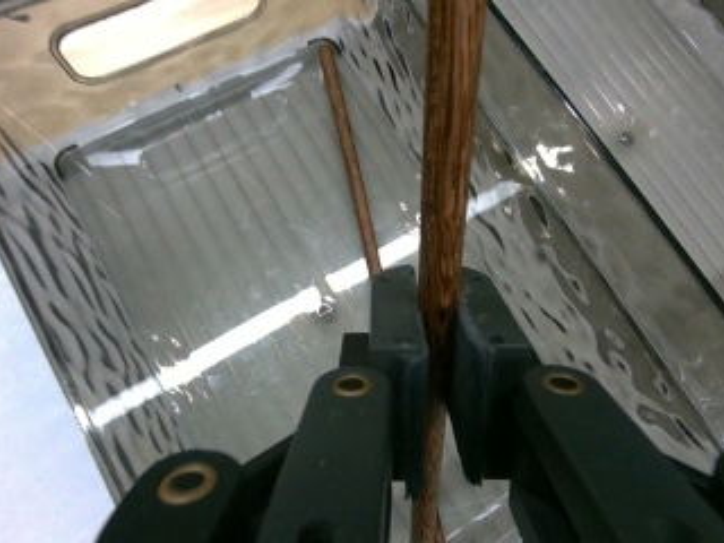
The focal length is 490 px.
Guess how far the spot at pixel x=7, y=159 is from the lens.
18.8 cm, roughly.
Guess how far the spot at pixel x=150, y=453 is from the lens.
16.3 cm, roughly.
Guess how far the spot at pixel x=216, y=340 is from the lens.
21.5 cm, roughly.
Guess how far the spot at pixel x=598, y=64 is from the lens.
26.2 cm, roughly.
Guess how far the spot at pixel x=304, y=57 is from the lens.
25.3 cm, roughly.
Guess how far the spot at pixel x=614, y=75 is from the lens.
26.1 cm, roughly.
